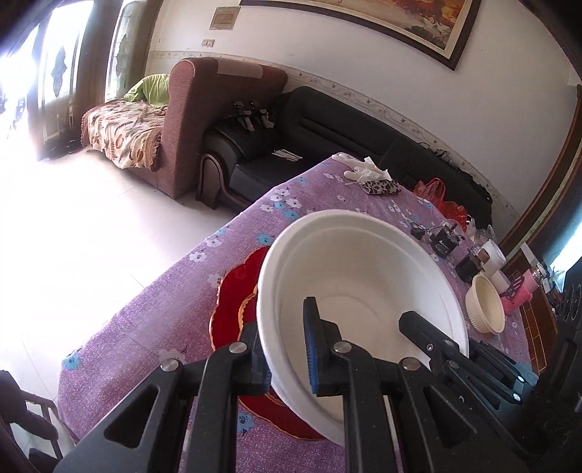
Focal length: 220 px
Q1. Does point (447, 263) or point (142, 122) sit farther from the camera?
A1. Point (142, 122)

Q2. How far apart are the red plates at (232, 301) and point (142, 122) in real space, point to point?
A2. Around 68.4 inches

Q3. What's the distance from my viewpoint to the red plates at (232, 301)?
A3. Around 7.2 inches

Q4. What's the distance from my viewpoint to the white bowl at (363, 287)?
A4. Around 6.6 inches

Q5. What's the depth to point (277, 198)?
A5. Around 14.3 inches

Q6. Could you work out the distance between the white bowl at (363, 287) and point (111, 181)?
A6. Around 72.8 inches

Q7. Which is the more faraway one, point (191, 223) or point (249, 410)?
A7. Point (191, 223)

